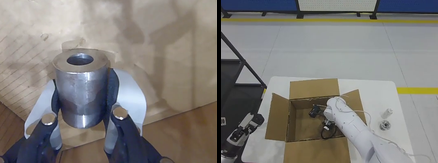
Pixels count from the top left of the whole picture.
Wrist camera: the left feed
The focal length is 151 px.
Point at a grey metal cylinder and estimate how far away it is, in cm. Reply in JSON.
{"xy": [80, 90], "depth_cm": 9.4}
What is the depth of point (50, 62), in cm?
12.8
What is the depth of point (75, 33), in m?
0.113
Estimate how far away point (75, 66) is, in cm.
9.5
